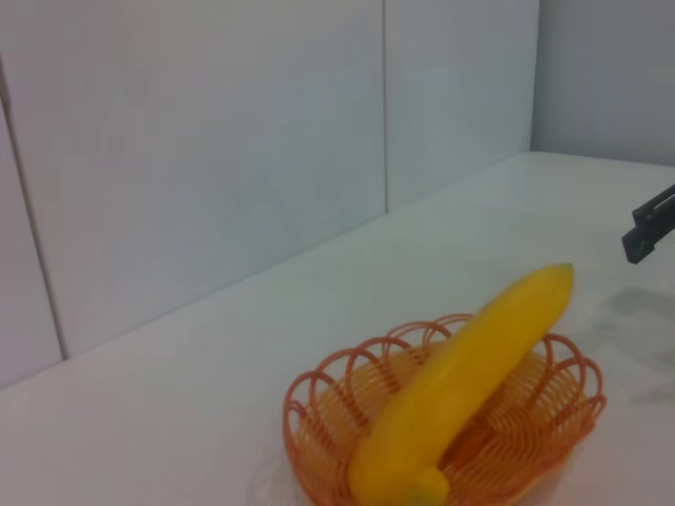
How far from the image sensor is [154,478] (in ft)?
1.13

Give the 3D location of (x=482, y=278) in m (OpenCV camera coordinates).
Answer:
(0.131, 0.020, 0.553)

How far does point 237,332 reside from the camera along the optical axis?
48.6 cm

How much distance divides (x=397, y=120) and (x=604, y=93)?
0.37 meters

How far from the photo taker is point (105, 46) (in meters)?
0.42

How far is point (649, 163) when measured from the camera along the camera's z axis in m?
0.88

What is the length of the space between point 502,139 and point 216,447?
2.123 ft

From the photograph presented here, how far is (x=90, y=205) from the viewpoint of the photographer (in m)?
0.44

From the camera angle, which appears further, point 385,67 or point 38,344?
point 385,67

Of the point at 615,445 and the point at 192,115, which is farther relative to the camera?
the point at 192,115

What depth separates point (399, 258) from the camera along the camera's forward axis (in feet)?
1.97

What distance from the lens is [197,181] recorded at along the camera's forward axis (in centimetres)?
50.3

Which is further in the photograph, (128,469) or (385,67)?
(385,67)

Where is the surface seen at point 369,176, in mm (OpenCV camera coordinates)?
(41, -83, 668)

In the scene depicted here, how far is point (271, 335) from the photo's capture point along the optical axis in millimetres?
480

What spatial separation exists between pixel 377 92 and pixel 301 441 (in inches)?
16.74

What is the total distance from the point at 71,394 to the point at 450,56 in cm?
53.7

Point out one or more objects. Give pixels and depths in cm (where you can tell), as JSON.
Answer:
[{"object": "banana", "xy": [475, 369]}, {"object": "basket", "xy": [327, 395], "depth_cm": 32.8}]
